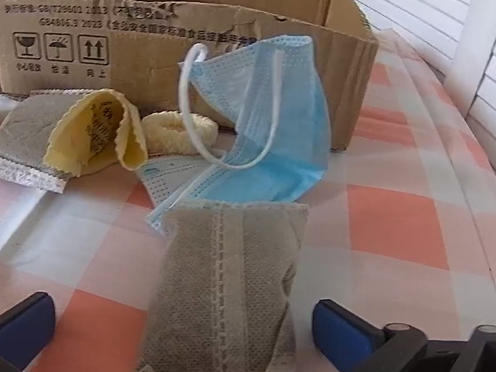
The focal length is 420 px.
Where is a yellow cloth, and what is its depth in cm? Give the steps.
Location: (101, 131)
Endpoints: (49, 136), (141, 127)
Span in pixels = √((141 − 49)² + (136 − 127)²) = 92 px
Real span ≈ 4.2 cm
Depth = focal length × real span ÷ span in pixels = 420 × 4.2 ÷ 92 = 19.2 cm
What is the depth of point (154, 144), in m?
0.227
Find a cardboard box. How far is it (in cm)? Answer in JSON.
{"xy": [116, 22], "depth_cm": 22.6}
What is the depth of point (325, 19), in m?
0.415
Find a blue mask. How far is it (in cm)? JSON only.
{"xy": [265, 85], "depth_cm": 17.2}
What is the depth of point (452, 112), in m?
0.319
